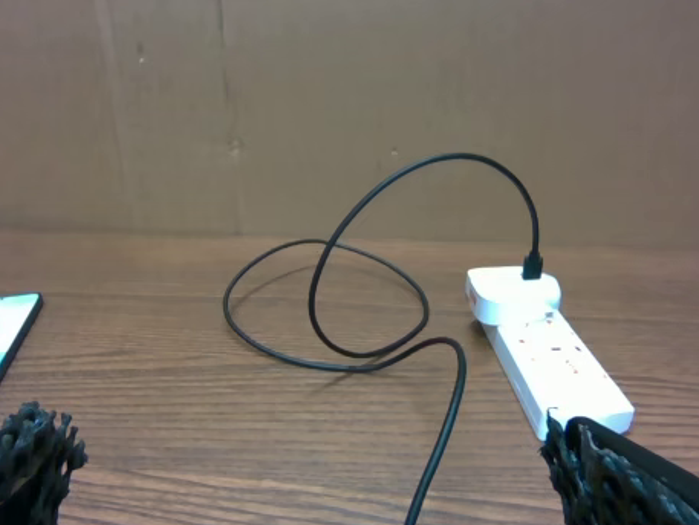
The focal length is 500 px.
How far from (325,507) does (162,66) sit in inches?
19.56

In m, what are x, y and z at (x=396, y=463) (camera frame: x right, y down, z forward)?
(0.029, 0.126, 0.316)

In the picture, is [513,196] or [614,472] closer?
[614,472]

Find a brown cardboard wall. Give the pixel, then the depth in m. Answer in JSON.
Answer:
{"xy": [447, 91], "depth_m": 0.550}

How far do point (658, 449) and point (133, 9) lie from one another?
62.5cm

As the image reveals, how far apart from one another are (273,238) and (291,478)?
379 millimetres

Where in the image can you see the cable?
(445, 429)

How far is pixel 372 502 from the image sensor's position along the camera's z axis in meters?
0.289

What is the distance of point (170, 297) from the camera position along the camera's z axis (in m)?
0.496

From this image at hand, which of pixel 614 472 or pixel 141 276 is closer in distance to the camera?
pixel 614 472

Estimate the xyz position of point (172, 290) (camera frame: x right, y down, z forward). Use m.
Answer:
(-0.186, 0.029, 0.509)

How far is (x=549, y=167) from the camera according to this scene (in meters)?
0.582

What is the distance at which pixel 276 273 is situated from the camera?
0.546 metres

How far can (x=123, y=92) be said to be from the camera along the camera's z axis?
1.873 feet

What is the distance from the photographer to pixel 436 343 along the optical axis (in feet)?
1.410

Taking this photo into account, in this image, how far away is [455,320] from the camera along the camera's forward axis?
0.463 meters

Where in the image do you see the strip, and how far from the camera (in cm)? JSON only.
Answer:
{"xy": [551, 357], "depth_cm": 37.5}

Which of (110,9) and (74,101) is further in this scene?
(74,101)

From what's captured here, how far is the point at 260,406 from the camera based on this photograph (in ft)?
1.177

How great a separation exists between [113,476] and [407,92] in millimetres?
460
